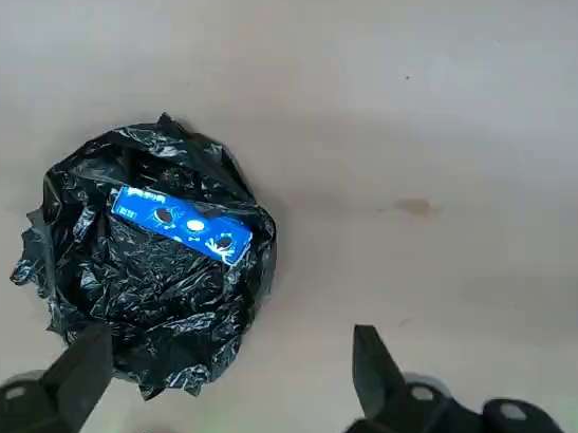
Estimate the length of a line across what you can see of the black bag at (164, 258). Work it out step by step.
Actual size ≈ 33.5 cm
Edges: (46, 174), (252, 321)
Size in pixels = sqrt((252 - 46)^2 + (321 - 174)^2) = 253 px
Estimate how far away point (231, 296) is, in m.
0.605
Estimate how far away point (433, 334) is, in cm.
69.9
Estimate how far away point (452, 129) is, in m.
0.595
